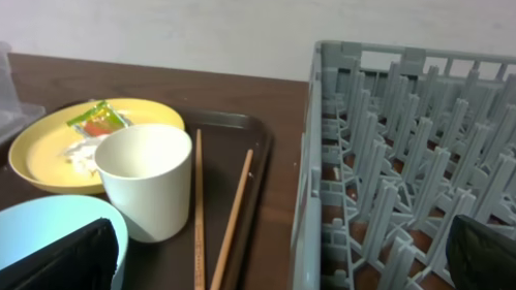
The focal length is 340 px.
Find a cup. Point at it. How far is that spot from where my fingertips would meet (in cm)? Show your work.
Where the fingertips would meet: at (274, 248), depth ~ 9.5 cm
Cup: at (144, 153), depth ~ 30.8 cm
Forward = object depth - fingertip depth = 30.8 - 9.5 = 21.3 cm
Right of the fingertips ~ -12.0 cm
Down from the fingertips ~ -0.9 cm
Total distance = sqrt(forward**2 + right**2 + down**2) = sqrt(21.3**2 + (-12.0)**2 + (-0.9)**2) = 24.5 cm
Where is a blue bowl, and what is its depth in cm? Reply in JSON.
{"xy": [26, 226], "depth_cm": 26.0}
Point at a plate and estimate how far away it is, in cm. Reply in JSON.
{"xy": [40, 164], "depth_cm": 36.8}
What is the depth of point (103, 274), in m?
0.090
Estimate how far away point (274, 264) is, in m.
0.284
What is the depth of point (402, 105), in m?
0.430
